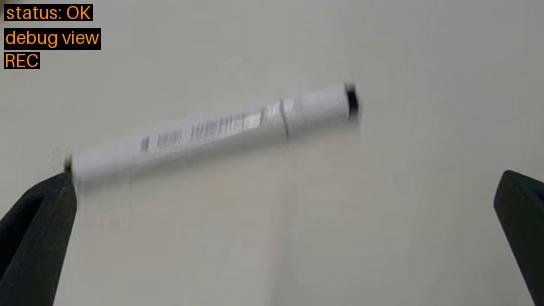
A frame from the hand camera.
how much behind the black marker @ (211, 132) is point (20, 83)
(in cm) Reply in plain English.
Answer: Close to 4.2 centimeters.
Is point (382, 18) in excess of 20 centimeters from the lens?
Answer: Yep.
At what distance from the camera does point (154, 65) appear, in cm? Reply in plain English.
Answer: About 30.6 centimeters.
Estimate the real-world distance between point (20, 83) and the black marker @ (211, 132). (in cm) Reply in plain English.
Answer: The distance is about 12.5 centimeters.
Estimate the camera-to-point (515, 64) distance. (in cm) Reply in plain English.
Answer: Looks like 27.0 centimeters.
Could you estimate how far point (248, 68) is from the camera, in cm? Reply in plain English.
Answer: The depth is 29.6 centimeters.
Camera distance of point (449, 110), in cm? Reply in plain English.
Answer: 26.8 centimeters or so.
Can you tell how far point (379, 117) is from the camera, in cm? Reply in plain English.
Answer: Roughly 27.4 centimeters from the viewpoint.
